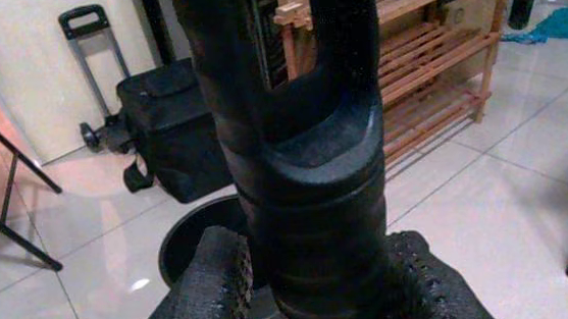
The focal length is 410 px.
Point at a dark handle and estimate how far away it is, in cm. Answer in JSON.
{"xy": [72, 33], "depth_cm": 132.3}
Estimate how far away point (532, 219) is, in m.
0.923
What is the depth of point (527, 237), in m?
0.889
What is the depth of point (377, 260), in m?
0.077
